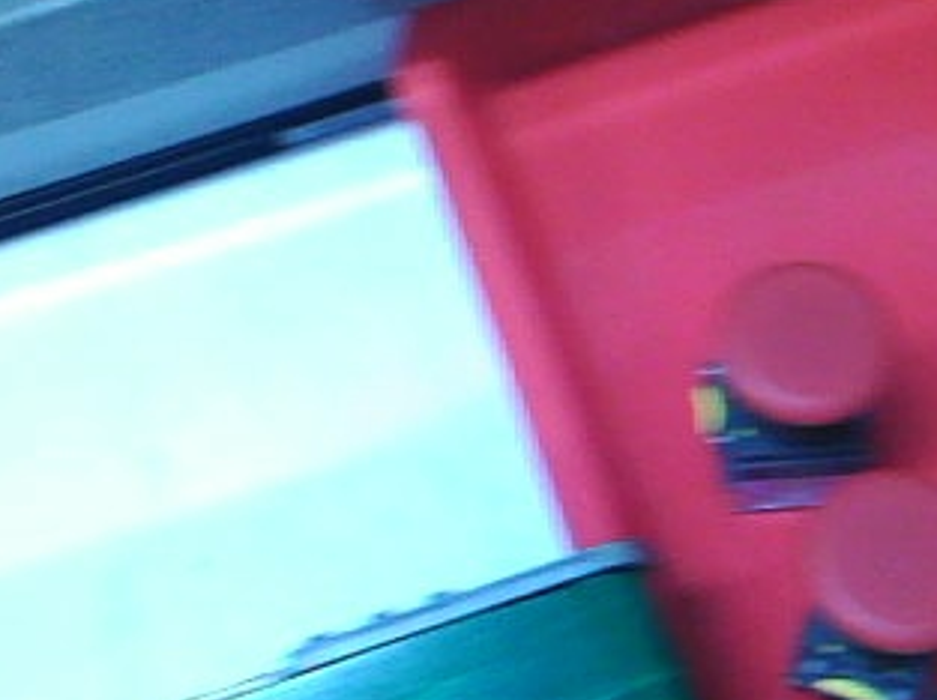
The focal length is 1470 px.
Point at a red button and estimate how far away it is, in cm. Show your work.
Position in the image: (896, 554)
Edge pixels: (901, 474), (901, 653)
Apparent size = 653 - 474 = 179 px
True size: about 3.6 cm
Distance from the camera = focal length * true size / apparent size = 1470 * 3.6 / 179 = 29.6 cm
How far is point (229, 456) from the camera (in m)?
0.41
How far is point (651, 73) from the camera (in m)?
0.43
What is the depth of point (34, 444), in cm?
41.7
